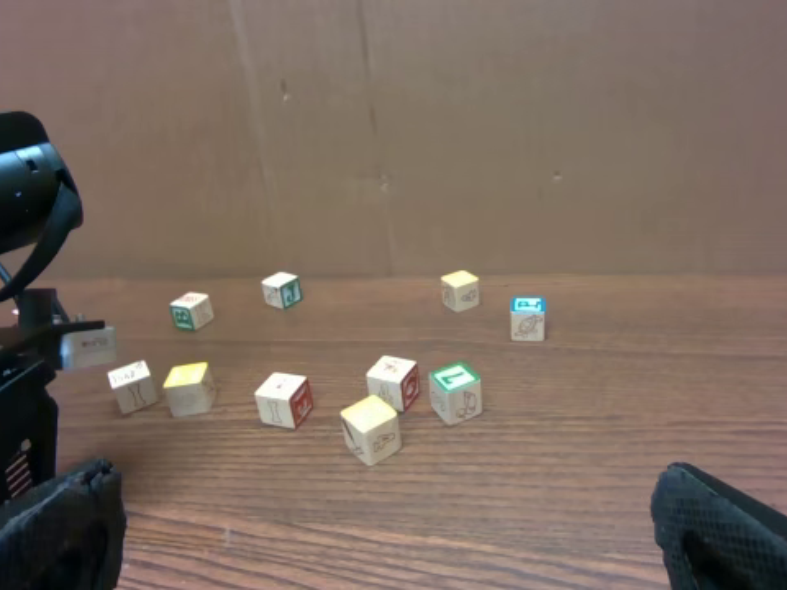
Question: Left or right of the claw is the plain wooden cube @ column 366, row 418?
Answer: left

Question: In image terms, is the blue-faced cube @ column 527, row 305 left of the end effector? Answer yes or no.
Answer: no

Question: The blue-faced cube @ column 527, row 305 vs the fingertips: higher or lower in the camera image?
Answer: higher

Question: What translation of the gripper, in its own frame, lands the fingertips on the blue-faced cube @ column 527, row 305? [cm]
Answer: 11.2 right, 13.8 down, 36.1 forward

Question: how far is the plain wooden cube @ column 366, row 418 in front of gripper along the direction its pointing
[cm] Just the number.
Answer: 22.2

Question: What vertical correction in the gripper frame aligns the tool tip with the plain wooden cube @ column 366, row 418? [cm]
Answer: 15.7 down

